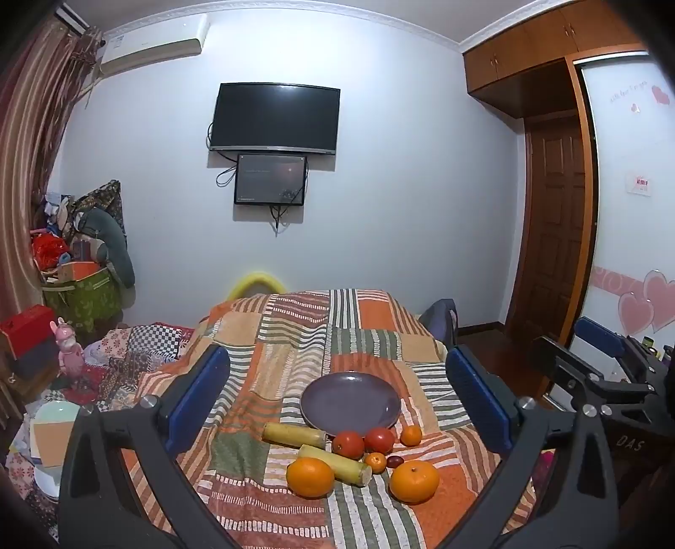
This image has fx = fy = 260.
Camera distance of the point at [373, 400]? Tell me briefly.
Looks like 48 centimeters.

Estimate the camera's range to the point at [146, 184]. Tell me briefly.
121 centimeters.

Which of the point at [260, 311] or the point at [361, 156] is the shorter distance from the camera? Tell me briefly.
Going with the point at [260, 311].

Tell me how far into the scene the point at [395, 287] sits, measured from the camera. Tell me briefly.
I'd estimate 178 centimeters.

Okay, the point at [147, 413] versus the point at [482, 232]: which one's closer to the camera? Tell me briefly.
The point at [147, 413].

